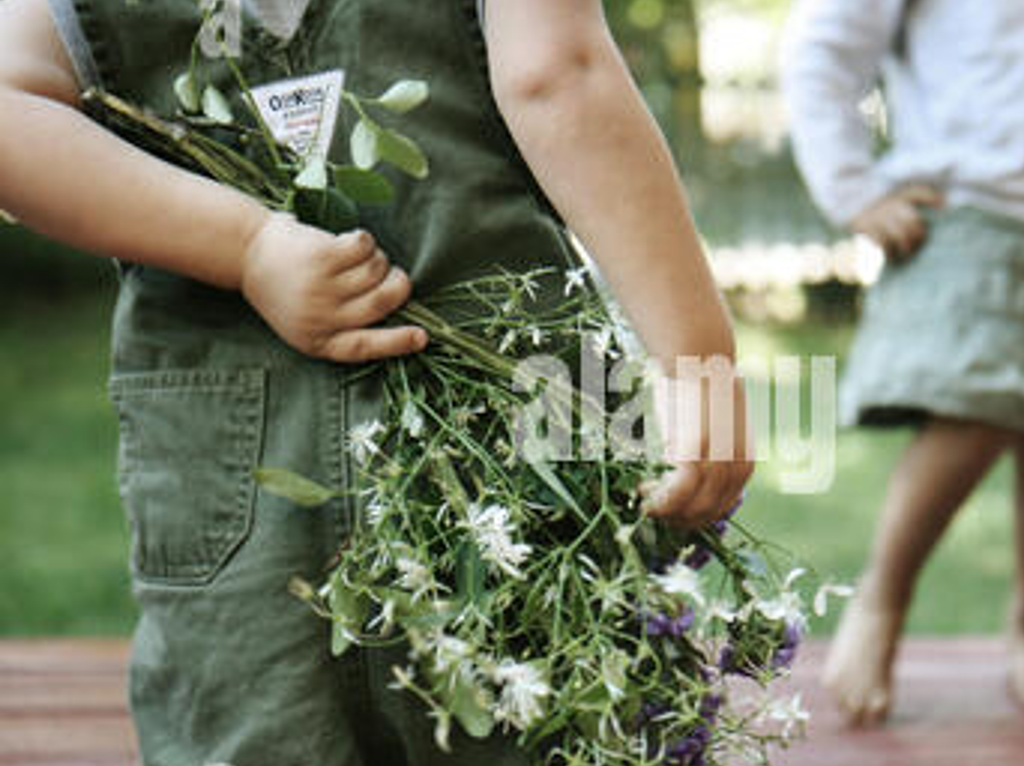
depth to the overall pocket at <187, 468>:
1.23 metres
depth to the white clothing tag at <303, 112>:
1.23 metres
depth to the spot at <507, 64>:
1.19 metres
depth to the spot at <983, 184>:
1.72 metres
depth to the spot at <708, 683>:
1.26 metres
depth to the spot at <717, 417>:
1.21 metres
